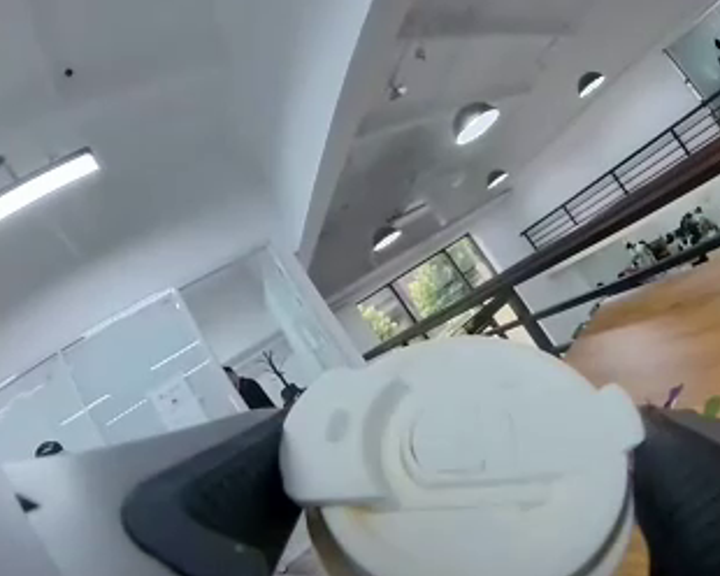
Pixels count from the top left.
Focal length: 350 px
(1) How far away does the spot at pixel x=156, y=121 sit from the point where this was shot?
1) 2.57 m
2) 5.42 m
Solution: 1)
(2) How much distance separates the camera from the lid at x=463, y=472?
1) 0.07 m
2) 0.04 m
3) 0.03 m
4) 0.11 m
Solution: 1)
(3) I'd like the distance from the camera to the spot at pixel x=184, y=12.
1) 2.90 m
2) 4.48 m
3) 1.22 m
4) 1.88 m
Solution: 4)
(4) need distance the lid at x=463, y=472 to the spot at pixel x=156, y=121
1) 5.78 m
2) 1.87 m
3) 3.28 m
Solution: 3)
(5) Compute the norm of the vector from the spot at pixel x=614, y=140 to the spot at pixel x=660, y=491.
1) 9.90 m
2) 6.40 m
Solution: 2)
